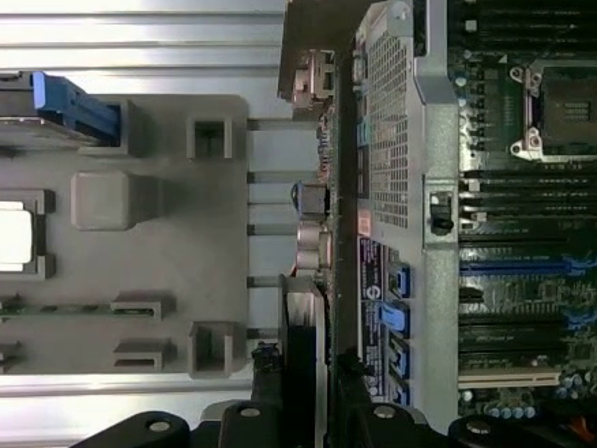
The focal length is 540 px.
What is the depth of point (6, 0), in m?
0.395
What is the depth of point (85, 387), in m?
0.405
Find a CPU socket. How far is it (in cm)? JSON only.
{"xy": [578, 105], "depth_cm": 39.5}
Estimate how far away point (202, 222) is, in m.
0.401
